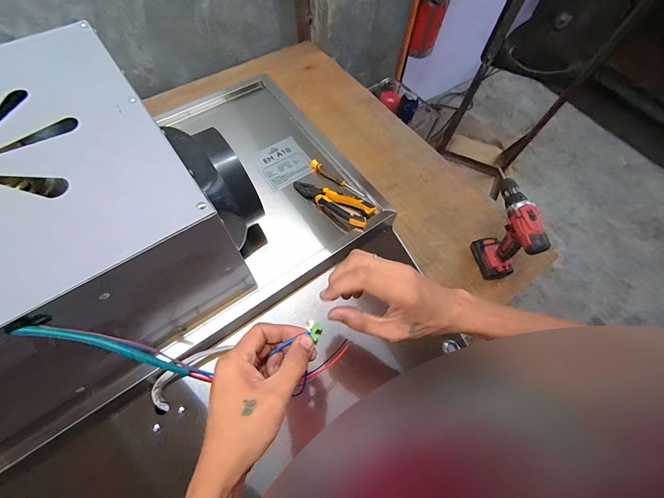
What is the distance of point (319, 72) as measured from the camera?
1166 millimetres

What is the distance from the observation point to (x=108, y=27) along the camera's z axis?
87.3 centimetres

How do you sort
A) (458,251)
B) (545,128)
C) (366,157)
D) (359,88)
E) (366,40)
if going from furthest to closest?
(545,128) → (366,40) → (359,88) → (366,157) → (458,251)

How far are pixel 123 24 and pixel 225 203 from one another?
36.84 inches

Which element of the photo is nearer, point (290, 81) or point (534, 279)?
point (290, 81)

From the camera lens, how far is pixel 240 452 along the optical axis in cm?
23.5

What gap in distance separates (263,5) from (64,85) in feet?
3.29

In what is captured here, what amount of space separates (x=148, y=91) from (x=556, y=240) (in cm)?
224.9

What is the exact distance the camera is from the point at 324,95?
111.7cm

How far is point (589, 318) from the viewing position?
5.129 ft

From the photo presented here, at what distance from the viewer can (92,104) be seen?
35.3 centimetres

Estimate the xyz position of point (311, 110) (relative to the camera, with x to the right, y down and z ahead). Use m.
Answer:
(-0.076, -0.507, 1.075)

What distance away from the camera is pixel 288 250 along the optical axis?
0.61 meters

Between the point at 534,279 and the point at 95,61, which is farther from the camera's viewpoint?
the point at 534,279

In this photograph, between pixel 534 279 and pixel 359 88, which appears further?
pixel 534 279

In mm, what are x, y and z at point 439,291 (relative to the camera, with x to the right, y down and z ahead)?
(116, 46, 316)

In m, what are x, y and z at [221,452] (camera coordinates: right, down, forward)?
(-0.088, 0.163, 0.235)

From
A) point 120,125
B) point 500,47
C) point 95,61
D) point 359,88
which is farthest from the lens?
point 500,47

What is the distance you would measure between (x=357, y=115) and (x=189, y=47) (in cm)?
64.4

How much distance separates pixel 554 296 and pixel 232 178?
6.137 feet

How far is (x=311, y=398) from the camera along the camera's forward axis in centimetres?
73.1

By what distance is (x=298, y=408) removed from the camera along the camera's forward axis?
0.71 metres

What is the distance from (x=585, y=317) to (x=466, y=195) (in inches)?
49.54
